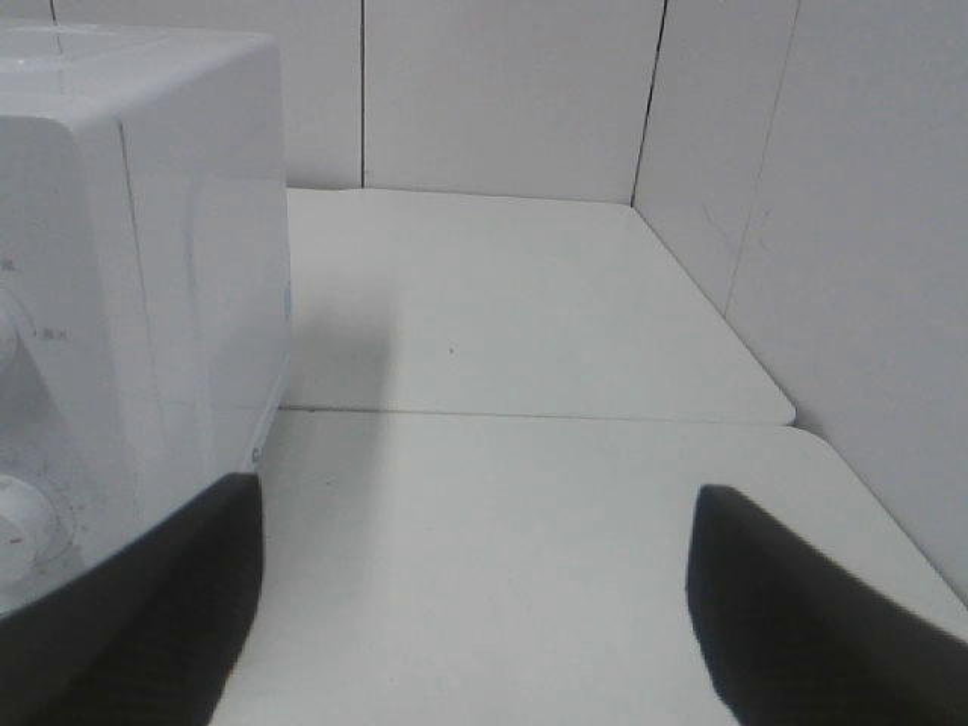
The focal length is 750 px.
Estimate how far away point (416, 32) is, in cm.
90.4
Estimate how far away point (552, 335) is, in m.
0.690
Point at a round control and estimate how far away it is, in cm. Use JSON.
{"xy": [27, 518], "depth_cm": 26.0}
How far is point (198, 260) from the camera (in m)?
0.329
